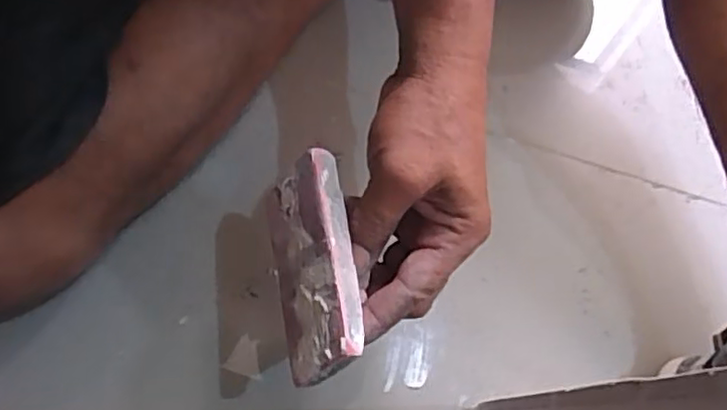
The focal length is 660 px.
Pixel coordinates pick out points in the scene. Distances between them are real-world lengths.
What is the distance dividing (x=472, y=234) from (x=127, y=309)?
0.268 meters

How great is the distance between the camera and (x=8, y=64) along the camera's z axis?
1.251 feet

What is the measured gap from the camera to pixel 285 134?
20.62 inches

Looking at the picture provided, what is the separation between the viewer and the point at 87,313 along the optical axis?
18.63 inches

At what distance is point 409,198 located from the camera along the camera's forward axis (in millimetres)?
337

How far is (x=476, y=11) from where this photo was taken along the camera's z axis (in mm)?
346

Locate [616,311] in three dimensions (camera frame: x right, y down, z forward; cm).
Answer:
(18.5, 7.8, 48.2)

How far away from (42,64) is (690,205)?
46.9cm

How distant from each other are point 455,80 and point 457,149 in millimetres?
36

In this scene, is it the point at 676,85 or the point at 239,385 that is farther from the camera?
the point at 676,85

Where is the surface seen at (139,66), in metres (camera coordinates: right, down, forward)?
(-0.138, -0.085, 0.405)

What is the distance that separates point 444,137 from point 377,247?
7.0cm

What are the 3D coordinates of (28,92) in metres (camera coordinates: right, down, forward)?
(-0.193, -0.065, 0.381)

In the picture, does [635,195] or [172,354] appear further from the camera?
[635,195]

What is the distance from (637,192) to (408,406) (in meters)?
0.243

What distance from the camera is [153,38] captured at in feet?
1.350

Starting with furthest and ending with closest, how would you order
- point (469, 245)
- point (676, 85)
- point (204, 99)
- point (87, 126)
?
1. point (676, 85)
2. point (204, 99)
3. point (87, 126)
4. point (469, 245)

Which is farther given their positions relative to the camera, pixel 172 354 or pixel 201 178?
pixel 201 178

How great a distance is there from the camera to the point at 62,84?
1.264 ft

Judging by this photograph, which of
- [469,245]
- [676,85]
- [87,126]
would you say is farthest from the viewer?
[676,85]

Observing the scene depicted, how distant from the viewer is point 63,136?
380 millimetres

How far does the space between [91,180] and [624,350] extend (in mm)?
377

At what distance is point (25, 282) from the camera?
0.390 m
